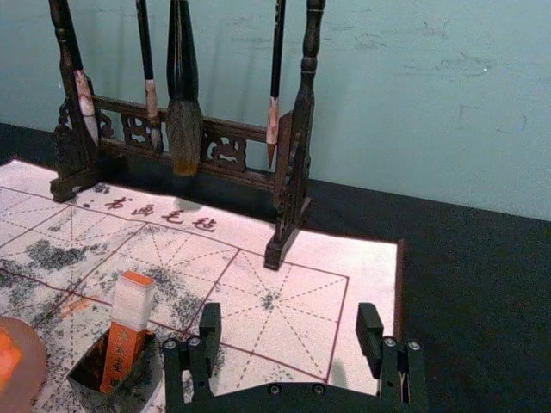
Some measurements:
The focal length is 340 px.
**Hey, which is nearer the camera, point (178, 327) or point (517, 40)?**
point (178, 327)

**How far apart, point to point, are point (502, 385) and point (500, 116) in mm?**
267

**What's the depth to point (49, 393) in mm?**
197

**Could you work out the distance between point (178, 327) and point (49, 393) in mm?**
80

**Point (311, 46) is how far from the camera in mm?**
240

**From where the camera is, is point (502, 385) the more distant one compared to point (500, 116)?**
nope

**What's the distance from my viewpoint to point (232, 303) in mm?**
258

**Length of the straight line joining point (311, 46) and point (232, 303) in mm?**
197

